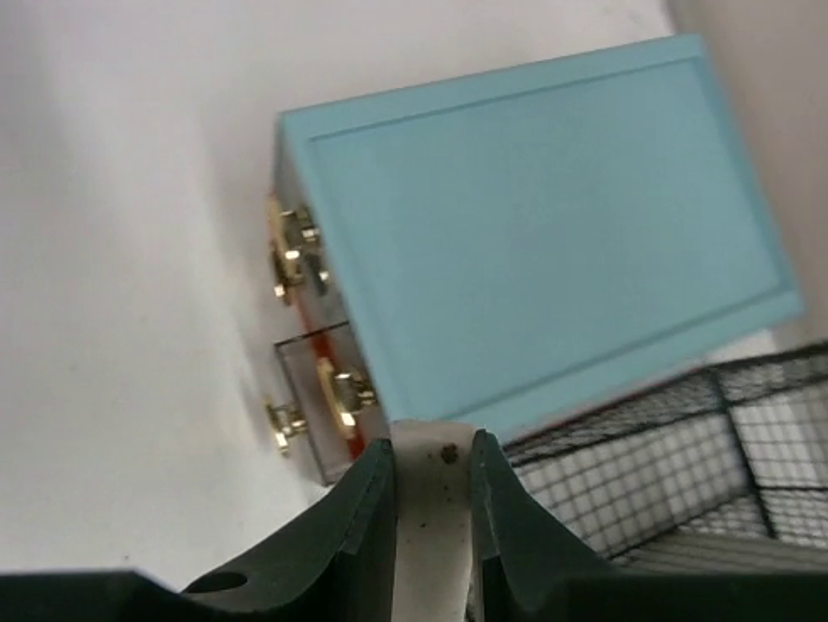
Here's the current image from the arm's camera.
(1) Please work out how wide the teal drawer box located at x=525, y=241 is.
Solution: About 16 cm
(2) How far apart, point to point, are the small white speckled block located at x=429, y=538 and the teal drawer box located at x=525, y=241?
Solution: About 19 cm
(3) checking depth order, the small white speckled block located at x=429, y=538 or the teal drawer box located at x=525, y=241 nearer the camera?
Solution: The small white speckled block
